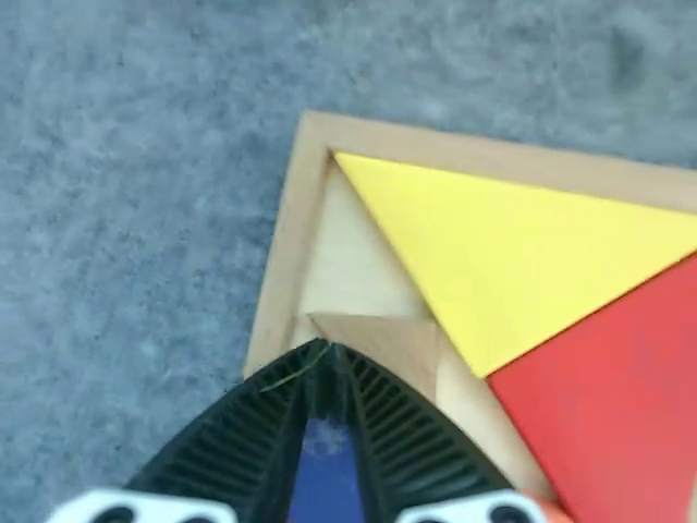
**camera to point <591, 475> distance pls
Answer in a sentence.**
Point <591, 475> sits about 0.114 metres away.

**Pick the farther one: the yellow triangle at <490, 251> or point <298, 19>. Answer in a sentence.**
Point <298, 19> sits farther back.

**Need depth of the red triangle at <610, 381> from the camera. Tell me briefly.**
Roughly 0.115 metres from the viewpoint.

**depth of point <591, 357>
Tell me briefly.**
Roughly 0.116 metres from the viewpoint.

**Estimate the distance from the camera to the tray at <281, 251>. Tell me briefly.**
About 0.132 metres from the camera.

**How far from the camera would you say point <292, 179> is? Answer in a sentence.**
The camera is 0.132 metres from point <292, 179>.

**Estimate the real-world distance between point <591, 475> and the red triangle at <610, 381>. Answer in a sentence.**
It's about 0.022 metres.

